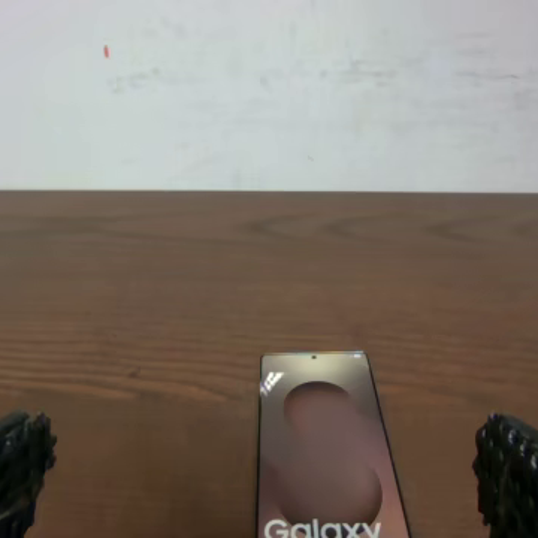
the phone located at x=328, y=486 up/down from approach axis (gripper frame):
Down: 0.151 m.
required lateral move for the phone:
Right.
